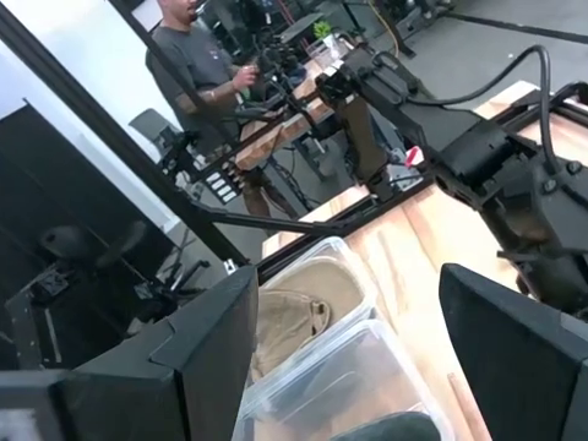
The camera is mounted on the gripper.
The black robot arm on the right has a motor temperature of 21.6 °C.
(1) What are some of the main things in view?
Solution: Clear bins, tan cloth item, black robot arms, wooden tables, a man
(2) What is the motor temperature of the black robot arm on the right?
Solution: The motor temperature is 21.6 °C.
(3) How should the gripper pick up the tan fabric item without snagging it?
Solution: Pinch a loose fold and lift slowly
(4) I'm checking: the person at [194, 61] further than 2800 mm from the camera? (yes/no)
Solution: No
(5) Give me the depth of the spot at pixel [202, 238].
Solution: 848 mm
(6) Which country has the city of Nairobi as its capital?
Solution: Kenya
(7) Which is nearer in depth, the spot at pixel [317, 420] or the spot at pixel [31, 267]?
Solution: The spot at pixel [317, 420]
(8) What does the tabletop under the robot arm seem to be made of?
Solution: It seems to be made of light-coloured wood.
